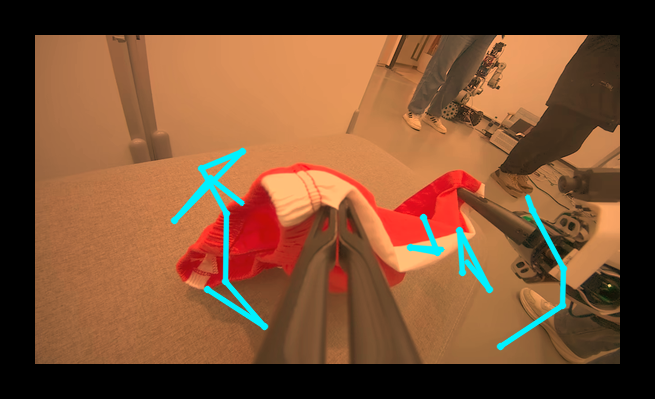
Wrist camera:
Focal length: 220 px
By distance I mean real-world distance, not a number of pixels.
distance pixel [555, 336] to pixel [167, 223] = 120 cm
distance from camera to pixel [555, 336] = 72 cm
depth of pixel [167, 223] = 27 cm
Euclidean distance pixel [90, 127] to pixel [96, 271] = 44 cm
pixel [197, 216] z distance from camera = 29 cm
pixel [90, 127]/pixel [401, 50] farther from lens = Pixel [401, 50]
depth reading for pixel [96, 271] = 21 cm
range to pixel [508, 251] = 106 cm
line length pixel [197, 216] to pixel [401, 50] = 444 cm
